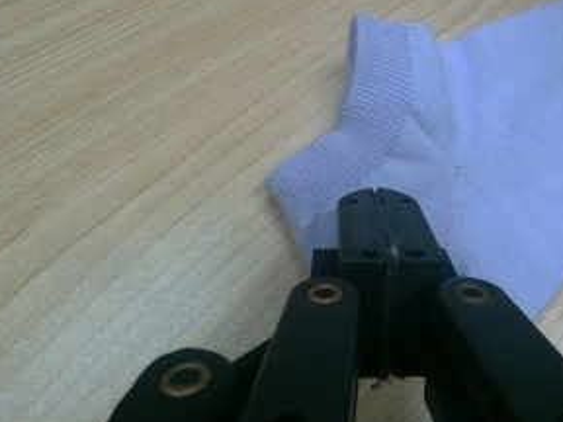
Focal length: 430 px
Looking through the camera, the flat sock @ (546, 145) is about 10.3 cm away.
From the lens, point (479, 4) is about 14.7 cm away.
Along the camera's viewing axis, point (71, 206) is 12.7 cm out.
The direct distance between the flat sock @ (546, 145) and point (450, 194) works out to 3.1 cm.
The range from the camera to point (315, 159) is 10.3 cm.
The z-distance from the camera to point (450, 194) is 9.9 cm.
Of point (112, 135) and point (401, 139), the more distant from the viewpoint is point (112, 135).
